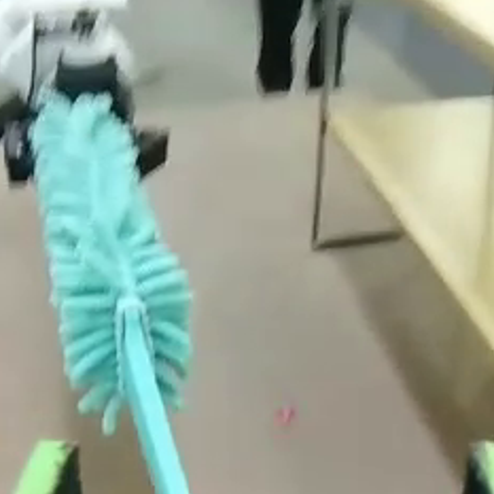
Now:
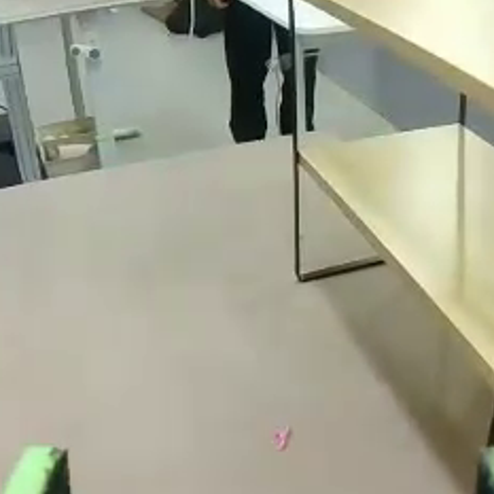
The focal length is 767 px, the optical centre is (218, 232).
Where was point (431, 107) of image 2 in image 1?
[464, 76]
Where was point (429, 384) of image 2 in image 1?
[441, 370]
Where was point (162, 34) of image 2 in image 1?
out of view
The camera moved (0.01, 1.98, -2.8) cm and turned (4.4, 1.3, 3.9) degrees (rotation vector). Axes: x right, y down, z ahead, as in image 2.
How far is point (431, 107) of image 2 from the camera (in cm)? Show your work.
Match in image 1: (464, 76)
Lens distortion: too large to triangulate
Depth by eye ≈ 318.4 cm
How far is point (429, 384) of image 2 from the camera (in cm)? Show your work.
Match in image 1: (441, 370)
Lens distortion: too large to triangulate
Depth by eye ≈ 70.2 cm
